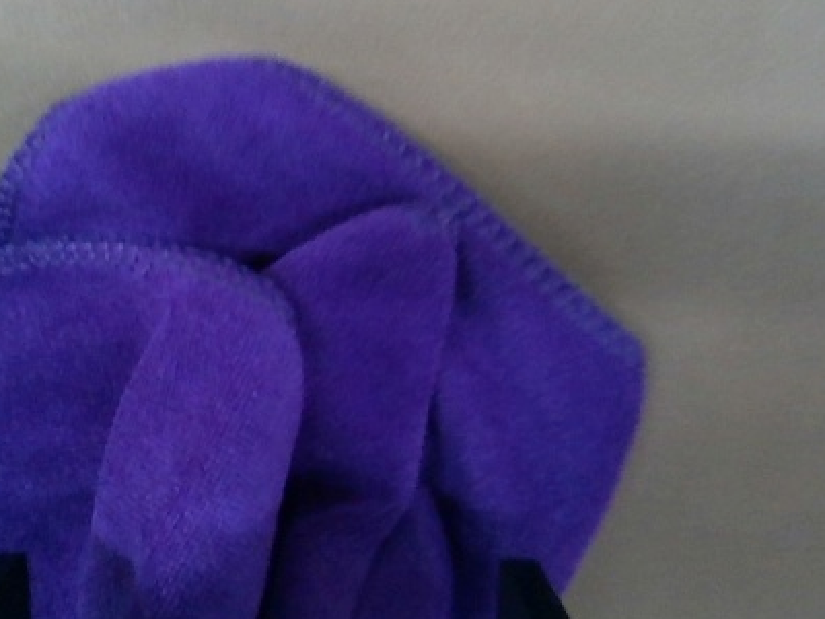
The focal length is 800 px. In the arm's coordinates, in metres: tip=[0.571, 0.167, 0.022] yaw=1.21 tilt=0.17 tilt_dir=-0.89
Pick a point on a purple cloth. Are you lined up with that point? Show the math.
Purple cloth: pixel (247, 375)
Spot straight below the gripper: (271, 574)
Error right in the image ≈ -0.003 m
Error up in the image ≈ 0.045 m
Image right, in the arm's axes = (cos(yaw), sin(yaw)) = (cos(1.21), sin(1.21)) = (0.353, 0.936)
Image up, in the arm's axes = (-sin(yaw), cos(yaw)) = (-0.936, 0.353)
Move = error right × image right + error up × image up = -0.003 × (0.353, 0.936) + 0.045 × (-0.936, 0.353) = (-0.043, 0.013) m
Goal = tip + move = (0.571, 0.167) + (-0.043, 0.013) = (0.528, 0.180) m
Distance to move = √((-0.043)² + 0.013²) = 0.045 m
Lined up (within 0.02 m)? 0.045 ≥ 0.02, so no
